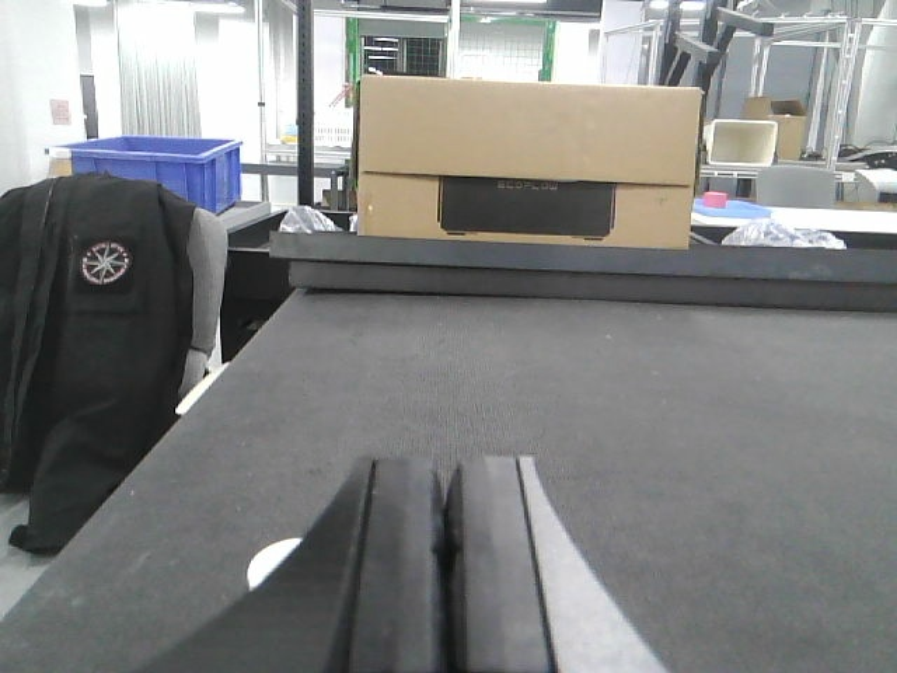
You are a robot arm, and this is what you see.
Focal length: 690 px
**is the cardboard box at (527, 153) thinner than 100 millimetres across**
No.

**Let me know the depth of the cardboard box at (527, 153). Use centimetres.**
95.0

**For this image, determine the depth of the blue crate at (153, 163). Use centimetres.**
150.4

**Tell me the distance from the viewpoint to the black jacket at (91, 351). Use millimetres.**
1045

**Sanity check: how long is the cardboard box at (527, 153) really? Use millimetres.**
470

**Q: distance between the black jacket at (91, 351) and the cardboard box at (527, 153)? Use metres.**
0.703

